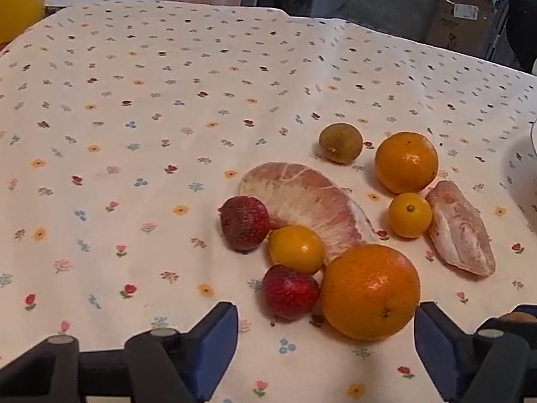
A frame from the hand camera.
distance from the yellow tape roll at pixel (7, 6) to the large orange at pixel (371, 292) is roughly 16 in
The photo places the large orange at pixel (371, 292) at a depth of 7 in.
